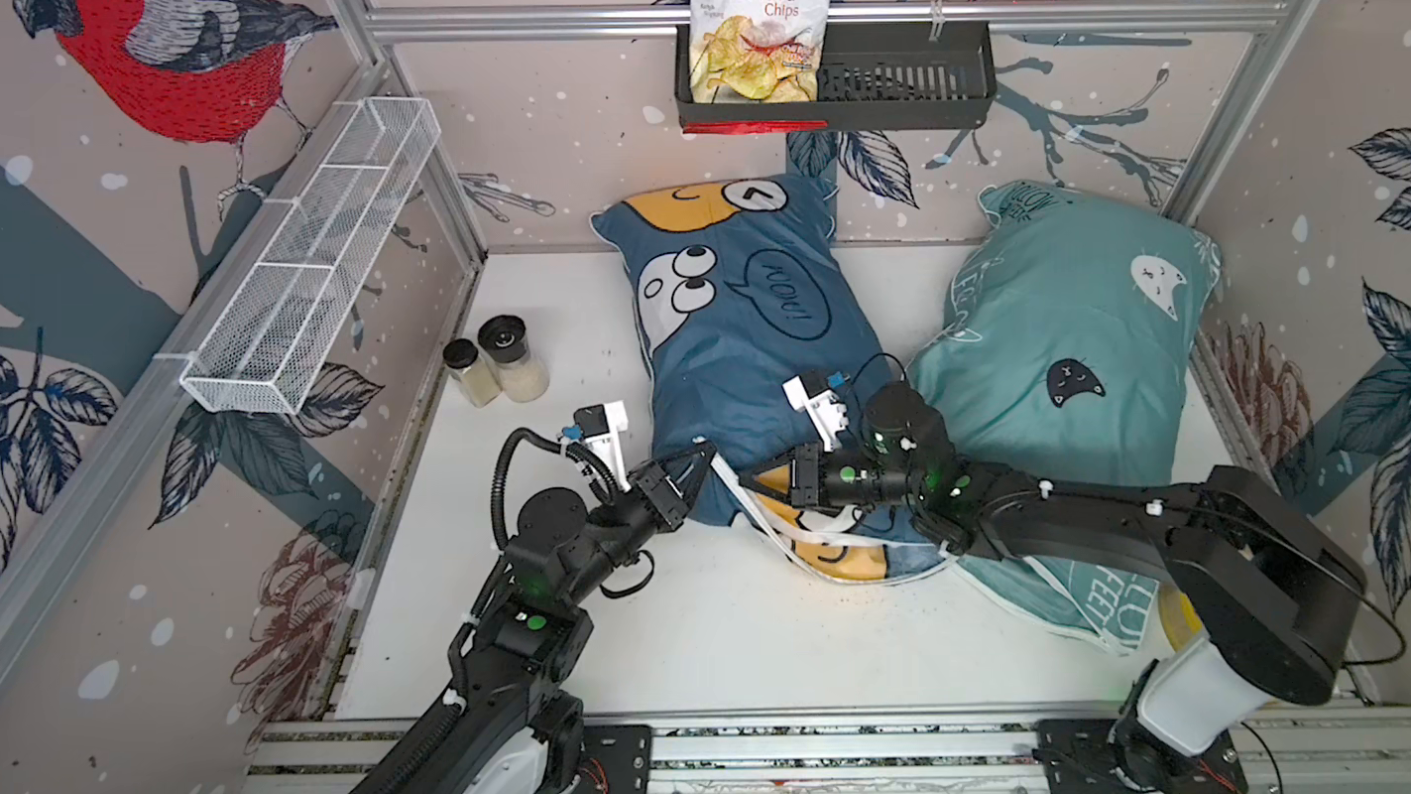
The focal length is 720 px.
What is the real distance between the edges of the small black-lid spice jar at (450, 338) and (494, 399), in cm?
10.7
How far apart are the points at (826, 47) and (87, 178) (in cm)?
73.7
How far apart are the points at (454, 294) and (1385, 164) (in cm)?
131.0
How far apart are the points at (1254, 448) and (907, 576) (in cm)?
57.8
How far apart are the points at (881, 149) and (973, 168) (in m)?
0.157
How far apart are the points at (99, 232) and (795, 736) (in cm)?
80.6
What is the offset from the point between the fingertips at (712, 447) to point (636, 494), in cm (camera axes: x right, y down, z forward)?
-6.7, 3.3, -7.0
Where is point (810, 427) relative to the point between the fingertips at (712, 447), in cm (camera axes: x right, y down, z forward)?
10.4, -2.5, -2.4
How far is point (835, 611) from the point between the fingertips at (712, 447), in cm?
26.3
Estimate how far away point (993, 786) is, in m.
0.735
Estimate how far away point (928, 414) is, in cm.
65.0
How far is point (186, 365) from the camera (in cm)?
64.1
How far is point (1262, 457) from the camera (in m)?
1.023
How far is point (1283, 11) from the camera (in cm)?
93.1
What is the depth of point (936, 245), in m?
1.268
